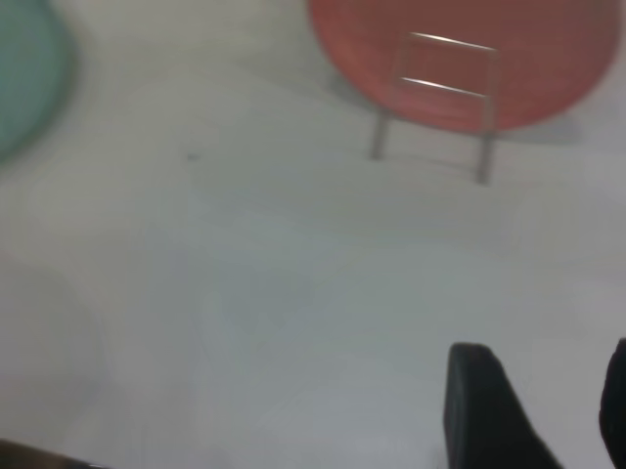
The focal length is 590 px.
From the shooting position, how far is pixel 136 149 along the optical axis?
0.498m

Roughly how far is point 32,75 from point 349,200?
0.307m

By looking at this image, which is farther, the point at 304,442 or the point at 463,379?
the point at 304,442

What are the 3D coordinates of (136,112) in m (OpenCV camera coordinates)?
(-0.146, -0.109, 0.512)

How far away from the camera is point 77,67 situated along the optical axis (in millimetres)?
535

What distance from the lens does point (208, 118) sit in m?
0.502

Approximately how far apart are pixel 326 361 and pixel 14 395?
22.6 centimetres

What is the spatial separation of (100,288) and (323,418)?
0.641 ft

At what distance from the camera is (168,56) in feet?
1.738

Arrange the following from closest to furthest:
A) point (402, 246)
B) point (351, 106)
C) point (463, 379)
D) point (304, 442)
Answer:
point (463, 379) < point (304, 442) < point (402, 246) < point (351, 106)

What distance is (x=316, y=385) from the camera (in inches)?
16.21

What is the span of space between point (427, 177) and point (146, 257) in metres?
0.227

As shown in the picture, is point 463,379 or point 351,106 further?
point 351,106

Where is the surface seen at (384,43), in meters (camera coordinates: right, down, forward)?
(0.058, -0.148, 0.449)

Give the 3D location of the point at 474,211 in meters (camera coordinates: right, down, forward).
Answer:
(0.125, -0.021, 0.447)

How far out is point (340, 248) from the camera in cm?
44.7

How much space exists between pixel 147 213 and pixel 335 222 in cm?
15.0

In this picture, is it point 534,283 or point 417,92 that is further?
point 417,92

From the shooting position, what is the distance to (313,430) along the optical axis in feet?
1.315

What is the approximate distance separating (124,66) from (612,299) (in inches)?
17.14

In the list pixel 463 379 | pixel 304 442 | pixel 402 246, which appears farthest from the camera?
pixel 402 246

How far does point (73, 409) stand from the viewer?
0.424 m

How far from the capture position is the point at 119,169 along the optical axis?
19.40 inches
